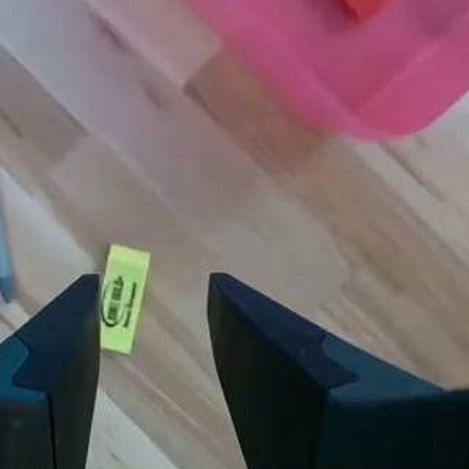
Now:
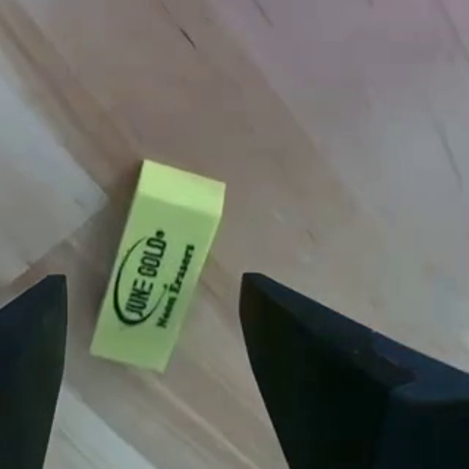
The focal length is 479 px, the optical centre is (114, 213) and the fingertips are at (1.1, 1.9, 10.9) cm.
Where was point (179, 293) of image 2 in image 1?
[132, 308]
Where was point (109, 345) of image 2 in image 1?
[100, 338]
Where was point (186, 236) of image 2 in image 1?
[132, 278]
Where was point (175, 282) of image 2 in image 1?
[129, 302]
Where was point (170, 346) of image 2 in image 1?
[131, 339]
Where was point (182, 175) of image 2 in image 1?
[129, 250]
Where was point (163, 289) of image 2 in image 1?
[124, 306]
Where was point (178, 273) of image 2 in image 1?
[130, 297]
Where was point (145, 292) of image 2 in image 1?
[116, 308]
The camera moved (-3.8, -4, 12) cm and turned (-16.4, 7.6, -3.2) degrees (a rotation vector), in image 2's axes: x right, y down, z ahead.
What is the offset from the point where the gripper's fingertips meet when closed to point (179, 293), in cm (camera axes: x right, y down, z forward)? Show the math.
Match in image 1: (132, 308)
Lens distortion: small
With the camera's turn undone = (132, 308) rotated by (16.4, -7.6, 3.2) degrees = (67, 169)
Shift in y = 169 − 293 = -124 px
Pixels from centre = 169 − 213 = -44 px
Depth = (focal length × move down − pixels from centre × move ahead) / shift = (479 × (-4) − (-44) × 12) / (-124) = (-1916 − (-528)) / (-124) = -1388 / (-124) = 11.2 cm
Right of the camera = (x − centre x) × depth / focal length = (179 − 114) × 11.2 / 479 = 1.5 cm
Down from the camera = (y − centre y) × depth / focal length = (293 − 213) × 11.2 / 479 = 1.9 cm
Offset = (right, down, depth) − fingertips = (1.5, 1.9, 11.2) − (1.1, 1.9, 10.9) = (0.4, 0.0, 0.3) cm
Would the fingertips close on that exact spot? yes
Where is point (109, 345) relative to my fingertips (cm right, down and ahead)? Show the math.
Match in image 1: (100, 338)
Lens distortion: small
With the camera's turn undone = (100, 338) rotated by (16.4, -7.6, 3.2) degrees = (34, 196)
Shift in y = 196 − 345 = -149 px
Pixels from centre = 196 − 213 = -17 px
Depth = (focal length × move down − pixels from centre × move ahead) / shift = (479 × (-4) − (-17) × 12) / (-149) = (-1916 − (-204)) / (-149) = -1712 / (-149) = 11.5 cm
Right of the camera = (x − centre x) × depth / focal length = (109 − 114) × 11.5 / 479 = -0.1 cm
Down from the camera = (y − centre y) × depth / focal length = (345 − 213) × 11.5 / 479 = 3.2 cm
Offset = (right, down, depth) − fingertips = (-0.1, 3.2, 11.5) − (1.1, 1.9, 10.9) = (-1.2, 1.3, 0.6) cm
Would the fingertips close on that exact spot? maybe
